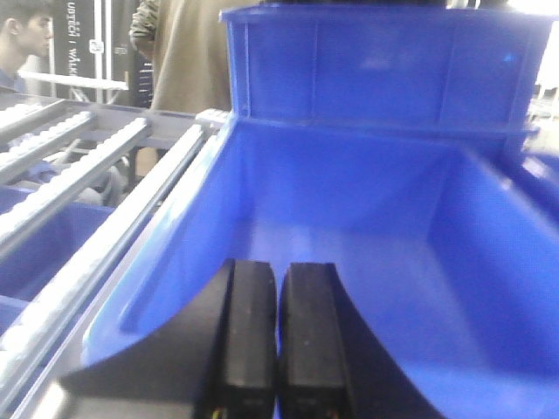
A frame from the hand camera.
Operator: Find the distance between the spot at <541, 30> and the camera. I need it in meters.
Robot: It's about 0.578 m away.
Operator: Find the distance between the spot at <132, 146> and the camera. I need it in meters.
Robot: It's about 1.024 m away.
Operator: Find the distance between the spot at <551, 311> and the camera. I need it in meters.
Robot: It's about 0.370 m away.
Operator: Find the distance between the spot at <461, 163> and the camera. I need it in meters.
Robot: It's about 0.599 m away.
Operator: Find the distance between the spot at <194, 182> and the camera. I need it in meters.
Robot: It's about 0.429 m away.
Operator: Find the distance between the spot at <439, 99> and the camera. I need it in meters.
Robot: It's about 0.633 m away.
